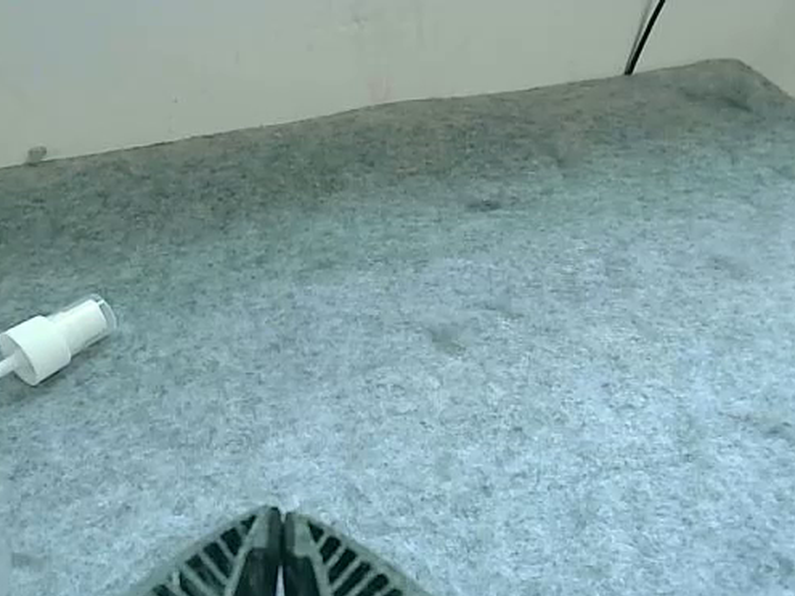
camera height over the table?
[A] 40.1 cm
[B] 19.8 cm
[B] 19.8 cm

